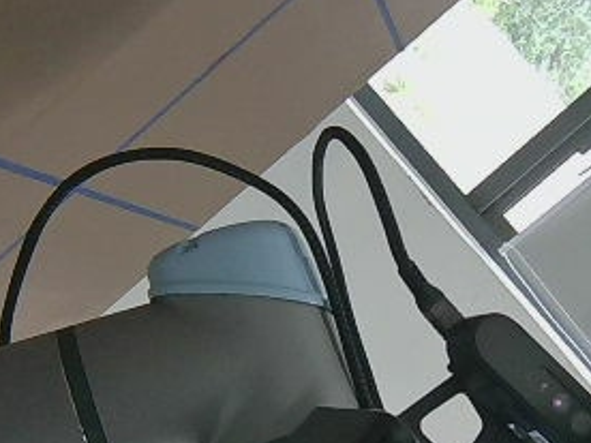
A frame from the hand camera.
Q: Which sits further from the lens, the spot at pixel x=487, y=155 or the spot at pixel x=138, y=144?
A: The spot at pixel x=487, y=155.
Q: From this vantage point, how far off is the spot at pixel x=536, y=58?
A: Roughly 286 cm.
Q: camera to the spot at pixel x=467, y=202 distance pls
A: Roughly 281 cm.
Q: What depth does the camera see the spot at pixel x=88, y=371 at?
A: Roughly 45 cm.
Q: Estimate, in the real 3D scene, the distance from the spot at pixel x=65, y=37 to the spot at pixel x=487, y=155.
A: Roughly 211 cm.
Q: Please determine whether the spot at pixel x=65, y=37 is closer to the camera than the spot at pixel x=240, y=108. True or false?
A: True.
